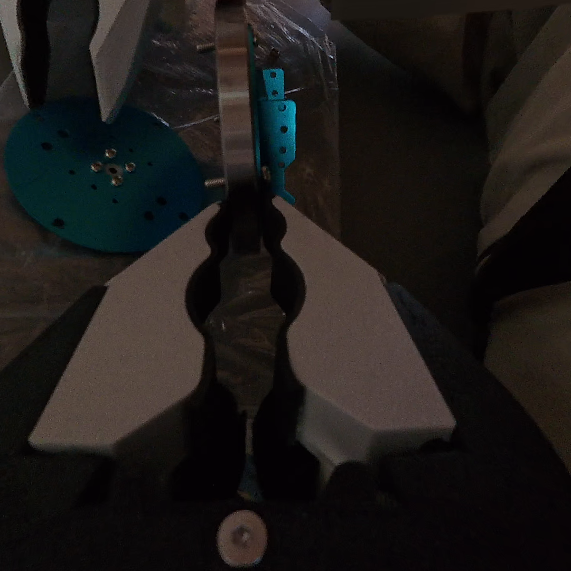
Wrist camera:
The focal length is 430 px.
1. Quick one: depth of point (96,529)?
about 5.2 centimetres
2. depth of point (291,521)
about 5.5 centimetres
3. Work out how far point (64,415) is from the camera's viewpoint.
about 6.7 centimetres
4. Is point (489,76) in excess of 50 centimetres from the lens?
no
